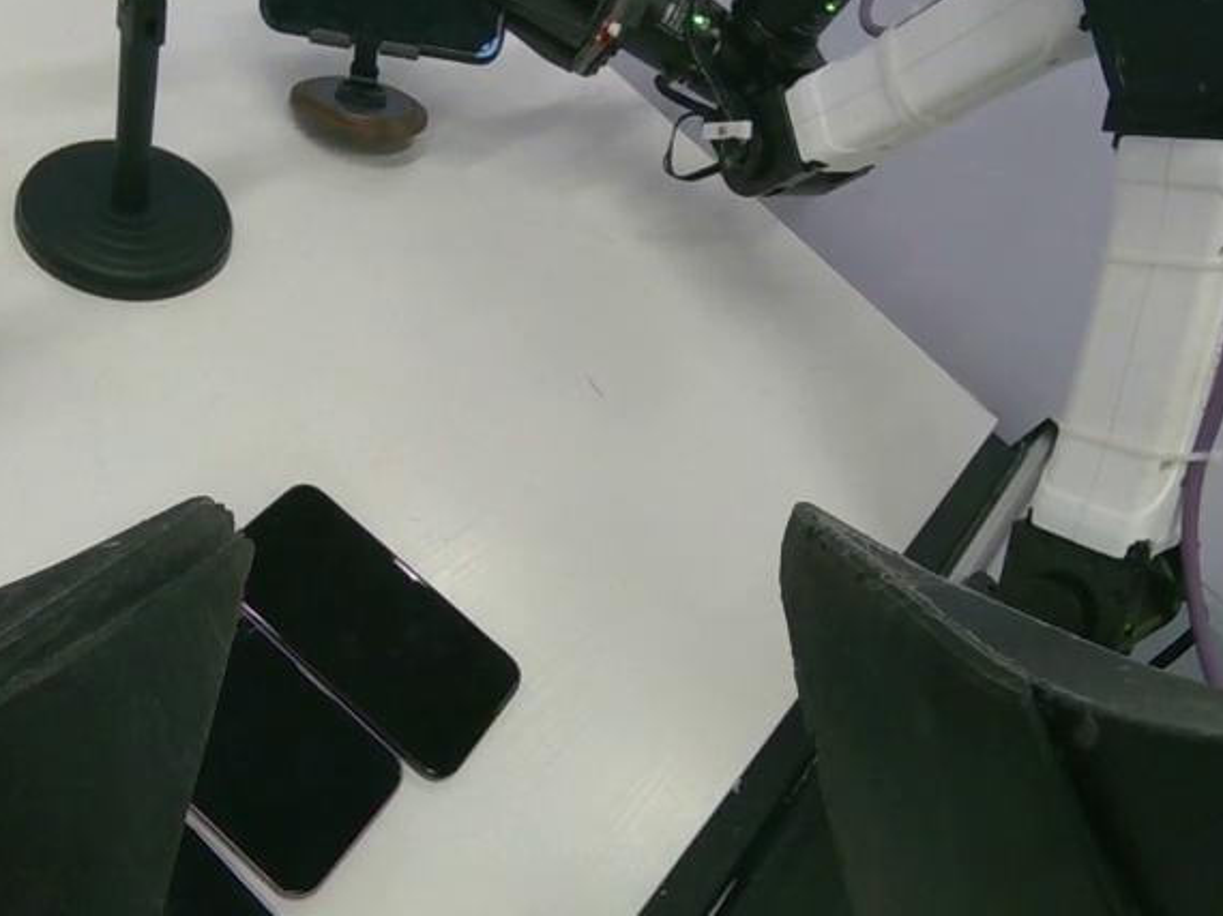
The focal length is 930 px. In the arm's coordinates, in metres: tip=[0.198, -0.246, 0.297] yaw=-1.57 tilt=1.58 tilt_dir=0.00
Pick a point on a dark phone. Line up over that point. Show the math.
Dark phone: at (299, 775)
Going straight down, the gripper lands at: (250, 899)
Error right in the image ~ 0.009 m
Error up in the image ~ 0.046 m
Image right, in the arm's axes = (cos(yaw), sin(yaw)) = (cos(-1.57), sin(-1.57)) = (0.001, -1.000)
Image up, in the arm's axes = (-sin(yaw), cos(yaw)) = (1.000, 0.001)
Move = error right * image right + error up * image up = 0.009 * (0.001, -1.000) + 0.046 * (1.000, 0.001) = (0.046, -0.009) m
Goal = tip + move = (0.198, -0.246) + (0.046, -0.009) = (0.244, -0.255) m
Distance to move = sqrt(0.046**2 + (-0.009)**2) = 0.047 m
Lined up already (within 0.02 m)? 0.047 >= 0.02, so no
